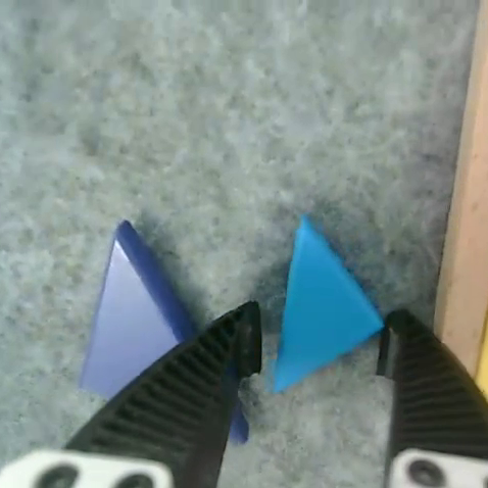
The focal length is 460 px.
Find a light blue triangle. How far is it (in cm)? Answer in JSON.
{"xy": [331, 316], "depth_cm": 11.9}
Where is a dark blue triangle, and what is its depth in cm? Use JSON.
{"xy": [142, 321], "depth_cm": 12.7}
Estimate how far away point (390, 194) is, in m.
0.12
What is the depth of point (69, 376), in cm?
14.6
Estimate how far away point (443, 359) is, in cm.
10.3
